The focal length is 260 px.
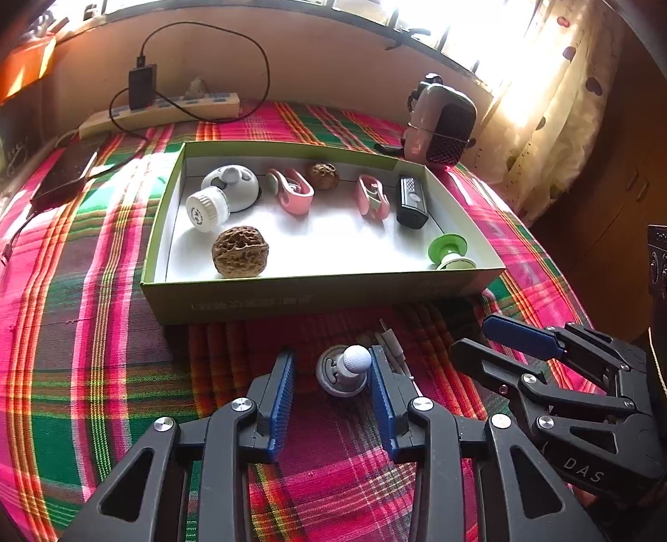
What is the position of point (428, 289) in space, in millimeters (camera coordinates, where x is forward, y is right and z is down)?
(163, 62, 12)

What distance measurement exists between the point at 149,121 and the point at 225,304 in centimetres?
33.7

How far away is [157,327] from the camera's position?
4.50 inches

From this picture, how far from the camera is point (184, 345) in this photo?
0.114 metres

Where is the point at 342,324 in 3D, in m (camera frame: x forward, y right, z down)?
(0.149, 0.005, 0.030)

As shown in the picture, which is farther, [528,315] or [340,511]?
[528,315]

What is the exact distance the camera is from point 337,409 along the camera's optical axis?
0.382 feet

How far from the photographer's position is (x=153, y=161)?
0.677ft

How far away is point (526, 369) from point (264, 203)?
20.2 cm

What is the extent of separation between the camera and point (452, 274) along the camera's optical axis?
15.7 cm

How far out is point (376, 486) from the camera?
9.3 cm

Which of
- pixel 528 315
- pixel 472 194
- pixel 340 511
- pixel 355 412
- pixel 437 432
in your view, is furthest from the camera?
pixel 472 194

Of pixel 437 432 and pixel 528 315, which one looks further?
pixel 528 315

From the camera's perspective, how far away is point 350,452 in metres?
0.103

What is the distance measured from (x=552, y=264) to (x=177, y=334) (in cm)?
48.0

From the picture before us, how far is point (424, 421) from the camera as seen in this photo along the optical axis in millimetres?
68

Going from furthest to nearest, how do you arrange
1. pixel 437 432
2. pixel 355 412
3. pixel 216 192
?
pixel 216 192 > pixel 355 412 > pixel 437 432

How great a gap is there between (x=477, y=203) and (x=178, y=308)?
0.398 metres

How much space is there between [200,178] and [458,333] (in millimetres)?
238

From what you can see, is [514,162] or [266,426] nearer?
[266,426]

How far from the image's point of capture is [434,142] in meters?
0.315

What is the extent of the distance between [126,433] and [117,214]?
15.8 centimetres

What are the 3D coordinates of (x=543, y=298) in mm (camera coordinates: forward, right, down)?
(242, 251, 28)
